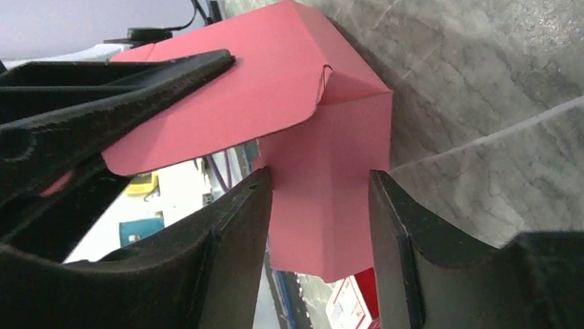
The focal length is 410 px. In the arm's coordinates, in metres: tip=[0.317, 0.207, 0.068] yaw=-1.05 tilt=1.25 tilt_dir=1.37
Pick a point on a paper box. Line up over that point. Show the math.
Paper box: pixel (302, 97)
Spot straight below the gripper: (320, 178)
Offset right in the picture ~ 0.008 m (as if seen from straight overhead; perspective puts the point's pixel left of the landing spot)
Offset up in the picture ~ 0.030 m
Picture right, in the arm's axes = (cos(yaw), sin(yaw)) = (cos(-1.05), sin(-1.05)) = (0.498, -0.867)
Picture up, in the arm's axes = (-sin(yaw), cos(yaw)) = (0.867, 0.498)
Move = offset right * picture right + offset up * picture up = 0.008 * (0.498, -0.867) + 0.030 * (0.867, 0.498) = (0.030, 0.008) m
Target = tip + move = (0.317, 0.207) + (0.030, 0.008) = (0.347, 0.215) m
Distance to move = sqrt(0.030**2 + 0.008**2) = 0.031 m
Already lined up (within 0.02 m)? 0.031 >= 0.02, so no
